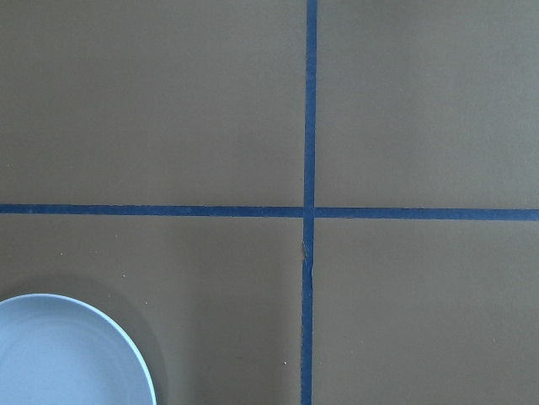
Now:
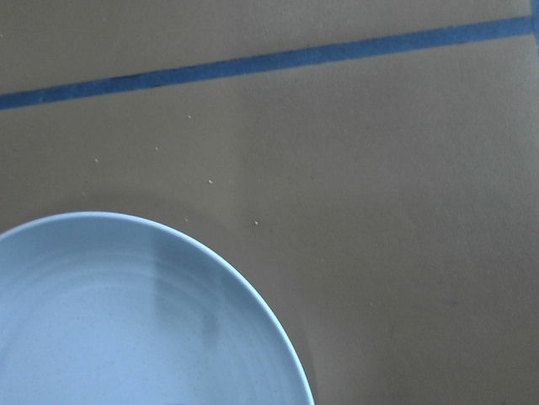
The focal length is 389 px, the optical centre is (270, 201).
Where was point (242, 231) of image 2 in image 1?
[138, 305]
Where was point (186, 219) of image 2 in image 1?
[108, 294]
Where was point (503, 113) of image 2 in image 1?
[280, 259]
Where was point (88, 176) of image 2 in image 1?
[55, 262]
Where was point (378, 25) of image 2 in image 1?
[224, 199]
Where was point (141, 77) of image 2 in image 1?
[90, 207]
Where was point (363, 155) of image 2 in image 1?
[206, 272]
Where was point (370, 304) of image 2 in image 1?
[200, 353]
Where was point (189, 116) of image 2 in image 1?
[115, 235]
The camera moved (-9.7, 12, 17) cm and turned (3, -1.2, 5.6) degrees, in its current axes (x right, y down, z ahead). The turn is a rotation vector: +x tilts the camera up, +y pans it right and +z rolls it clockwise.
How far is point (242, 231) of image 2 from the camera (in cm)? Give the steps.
Same point in image 1: (138, 305)
Lens distortion: small
Corrected for the turn = (138, 305) rotated by (-3, 1.2, -5.6) degrees = (157, 339)
Disparity in y = 339 - 231 = 108 px
Pixels from centre = 339 - 201 = 138 px
Depth = (focal length · move down - pixels from centre · move ahead) / disparity = (389 · 12 - 138 · 17) / 108 = (4668 - 2346) / 108 = 2322 / 108 = 21.5 cm
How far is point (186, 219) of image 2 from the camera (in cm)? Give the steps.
Same point in image 1: (108, 294)
Lens distortion: small
Corrected for the turn = (108, 294) rotated by (-3, 1.2, -5.6) degrees = (126, 330)
Disparity in y = 330 - 219 = 111 px
Pixels from centre = 330 - 201 = 129 px
Depth = (focal length · move down - pixels from centre · move ahead) / disparity = (389 · 12 - 129 · 17) / 111 = (4668 - 2193) / 111 = 2475 / 111 = 22.3 cm
